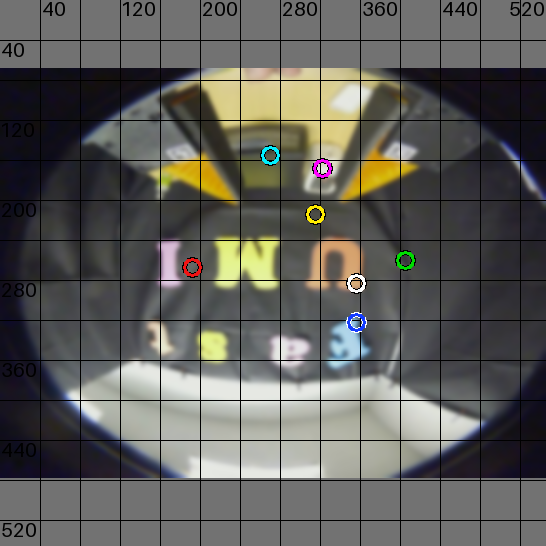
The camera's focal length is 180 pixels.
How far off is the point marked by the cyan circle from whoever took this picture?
45.3 centimeters
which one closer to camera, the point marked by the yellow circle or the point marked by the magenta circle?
The point marked by the magenta circle
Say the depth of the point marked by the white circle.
101.1 centimeters
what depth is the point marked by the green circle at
94.6 centimeters
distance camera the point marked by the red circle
104.7 centimeters
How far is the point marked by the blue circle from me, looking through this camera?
102.8 centimeters
